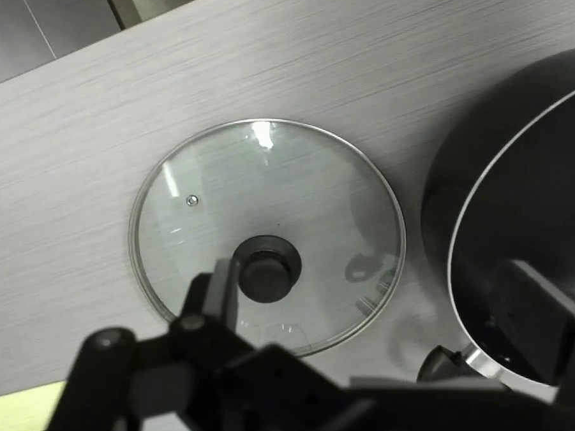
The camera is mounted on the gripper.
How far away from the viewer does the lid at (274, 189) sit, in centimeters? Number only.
40.3
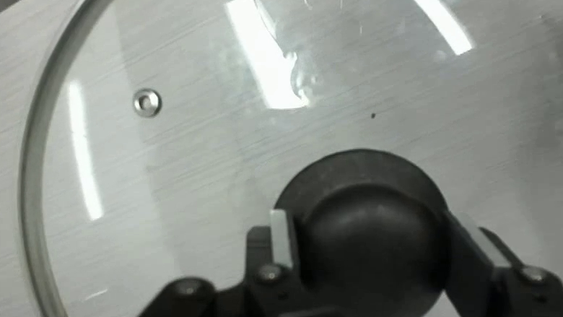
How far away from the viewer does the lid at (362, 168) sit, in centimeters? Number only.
16.5
